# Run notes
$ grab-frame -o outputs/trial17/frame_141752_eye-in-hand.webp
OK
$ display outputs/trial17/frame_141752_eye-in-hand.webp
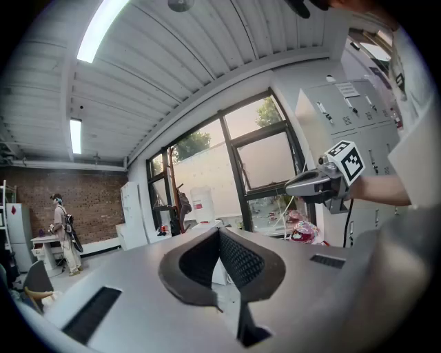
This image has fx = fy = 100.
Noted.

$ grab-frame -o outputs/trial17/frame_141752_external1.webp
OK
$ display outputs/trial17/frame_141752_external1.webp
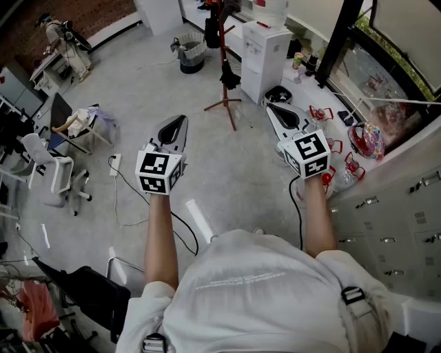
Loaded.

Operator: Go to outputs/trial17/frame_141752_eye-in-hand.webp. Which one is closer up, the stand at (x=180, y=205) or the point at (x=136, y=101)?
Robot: the stand at (x=180, y=205)
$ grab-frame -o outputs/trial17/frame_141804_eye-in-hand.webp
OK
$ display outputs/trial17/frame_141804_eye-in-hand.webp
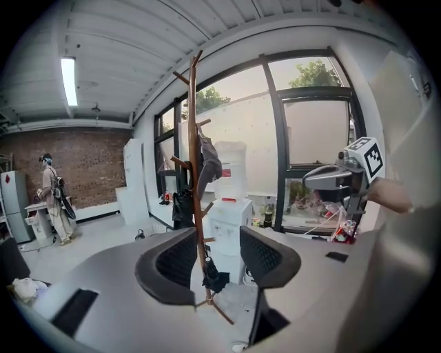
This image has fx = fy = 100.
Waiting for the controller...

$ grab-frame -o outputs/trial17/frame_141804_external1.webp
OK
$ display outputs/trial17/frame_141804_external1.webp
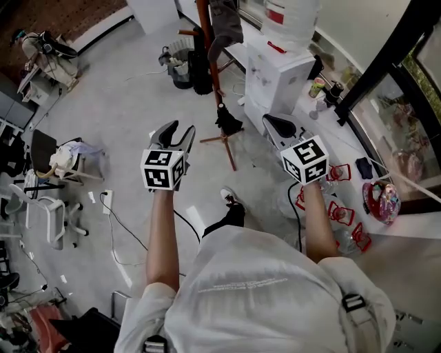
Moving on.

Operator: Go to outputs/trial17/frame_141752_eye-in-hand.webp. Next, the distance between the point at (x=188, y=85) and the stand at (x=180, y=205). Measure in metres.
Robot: 1.80 meters
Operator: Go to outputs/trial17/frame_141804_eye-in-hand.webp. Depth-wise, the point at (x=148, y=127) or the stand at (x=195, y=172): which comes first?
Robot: the stand at (x=195, y=172)
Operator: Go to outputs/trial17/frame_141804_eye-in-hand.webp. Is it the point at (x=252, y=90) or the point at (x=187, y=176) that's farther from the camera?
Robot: the point at (x=252, y=90)
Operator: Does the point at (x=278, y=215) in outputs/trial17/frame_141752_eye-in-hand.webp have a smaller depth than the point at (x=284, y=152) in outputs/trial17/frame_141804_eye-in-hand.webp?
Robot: no
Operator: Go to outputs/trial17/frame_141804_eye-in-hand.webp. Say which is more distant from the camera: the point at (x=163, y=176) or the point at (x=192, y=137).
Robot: the point at (x=163, y=176)
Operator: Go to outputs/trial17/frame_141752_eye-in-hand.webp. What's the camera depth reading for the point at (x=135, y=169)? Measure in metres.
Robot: 2.70 meters
